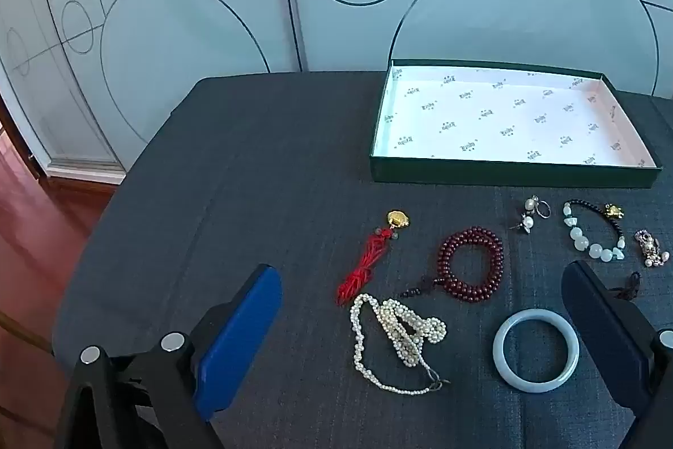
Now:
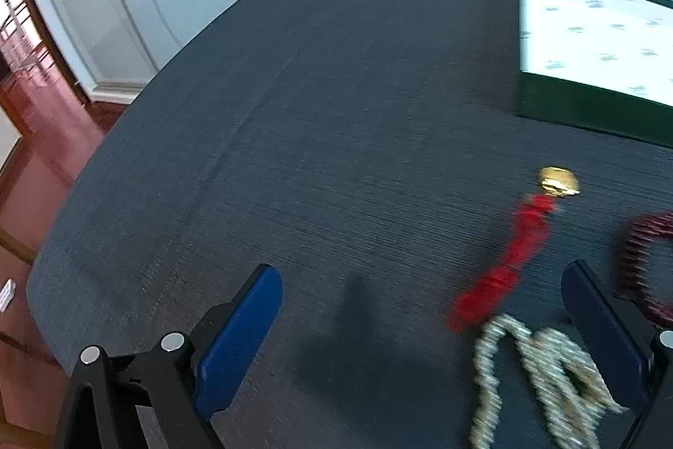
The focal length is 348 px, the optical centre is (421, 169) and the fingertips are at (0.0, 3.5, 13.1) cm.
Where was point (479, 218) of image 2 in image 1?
[351, 246]
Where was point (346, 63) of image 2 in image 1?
[270, 158]
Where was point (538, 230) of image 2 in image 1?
[381, 248]
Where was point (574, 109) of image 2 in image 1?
[407, 173]
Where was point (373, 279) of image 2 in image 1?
[296, 284]
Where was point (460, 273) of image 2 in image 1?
[340, 276]
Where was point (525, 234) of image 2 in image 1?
[373, 251]
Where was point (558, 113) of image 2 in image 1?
[400, 177]
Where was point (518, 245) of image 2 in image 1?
[369, 258]
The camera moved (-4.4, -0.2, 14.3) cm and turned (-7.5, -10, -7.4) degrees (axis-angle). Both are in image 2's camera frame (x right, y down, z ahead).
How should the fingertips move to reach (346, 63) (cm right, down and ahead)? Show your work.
Match in image 1: (270, 158)
Lens distortion: small
Without the rotation = (270, 158) rotated by (7.5, 10, 7.4) degrees = (341, 99)
Disparity in y = 99 − 63 = 36 px
Pixels from centre = 99 − 169 = -70 px
Depth = (focal length × move down − pixels from centre × move ahead) ÷ disparity = (348 × (-0.2) − (-70) × 14.3) ÷ 36 = (-69.6 − (-1001)) ÷ 36 = 931.4 ÷ 36 = 25.9 cm
Right of the camera ≈ -5.8 cm
Down from the camera ≈ -8.2 cm
From the fingertips = (right, down, depth) − fingertips = (-5.8, -8.2, 25.9) − (0.0, 3.5, 13.1) = (-5.8, -11.7, 12.8) cm
Between the fingers? no
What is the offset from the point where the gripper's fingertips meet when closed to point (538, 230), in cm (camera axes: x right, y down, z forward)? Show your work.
Match in image 1: (381, 248)
Lens distortion: small
Without the rotation = (381, 248) rotated by (7.5, 10, 7.4) degrees = (435, 199)
Disparity in x = 435 − 538 = -103 px
Pixels from centre = 435 − 421 = 14 px
Depth = (focal length × move right − pixels from centre × move ahead) ÷ disparity = (348 × (-4.4) − 14 × 14.3) ÷ (-103) = (-1531.2 − 200.2) ÷ (-103) = -1731.4 ÷ (-103) = 16.8 cm
Right of the camera ≈ 6.0 cm
Down from the camera ≈ 3.1 cm
From the fingertips = (right, down, depth) − fingertips = (6.0, 3.1, 16.8) − (0.0, 3.5, 13.1) = (6.0, -0.4, 3.7) cm
Between the fingers? no
